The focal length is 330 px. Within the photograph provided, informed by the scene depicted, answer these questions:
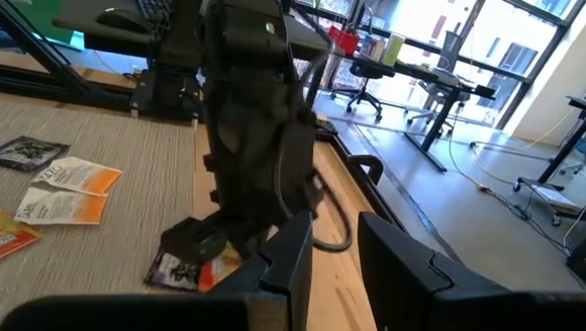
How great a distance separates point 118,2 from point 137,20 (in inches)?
10.67

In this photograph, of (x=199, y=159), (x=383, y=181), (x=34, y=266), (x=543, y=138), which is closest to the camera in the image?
(x=34, y=266)

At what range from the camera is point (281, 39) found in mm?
276

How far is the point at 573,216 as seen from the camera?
2855mm

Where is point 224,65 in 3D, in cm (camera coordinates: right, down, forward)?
(-5.2, -7.7, 25.5)

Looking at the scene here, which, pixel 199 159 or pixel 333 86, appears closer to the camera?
pixel 199 159

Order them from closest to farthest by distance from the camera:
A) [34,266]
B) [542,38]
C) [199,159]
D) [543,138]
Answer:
1. [34,266]
2. [199,159]
3. [542,38]
4. [543,138]

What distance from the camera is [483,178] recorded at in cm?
325.6

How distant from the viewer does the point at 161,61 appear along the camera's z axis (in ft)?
1.89

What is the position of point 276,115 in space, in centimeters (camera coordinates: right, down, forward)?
(-1.1, -3.4, 22.6)

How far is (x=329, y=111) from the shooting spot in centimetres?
361.1

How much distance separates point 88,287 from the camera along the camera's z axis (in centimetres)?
31.9

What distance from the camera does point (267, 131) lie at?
227mm

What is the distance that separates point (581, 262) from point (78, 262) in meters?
3.08

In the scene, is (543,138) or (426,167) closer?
(426,167)

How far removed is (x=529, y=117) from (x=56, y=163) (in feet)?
18.53

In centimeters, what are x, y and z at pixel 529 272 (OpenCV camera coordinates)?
(158.6, 71.8, 209.3)

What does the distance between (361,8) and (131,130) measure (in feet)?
11.27

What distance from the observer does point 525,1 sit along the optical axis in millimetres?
3982

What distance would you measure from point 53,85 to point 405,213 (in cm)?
216.7

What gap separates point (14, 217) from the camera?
36.2cm

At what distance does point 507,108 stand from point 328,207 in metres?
5.28

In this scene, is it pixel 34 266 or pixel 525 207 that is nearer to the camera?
pixel 34 266
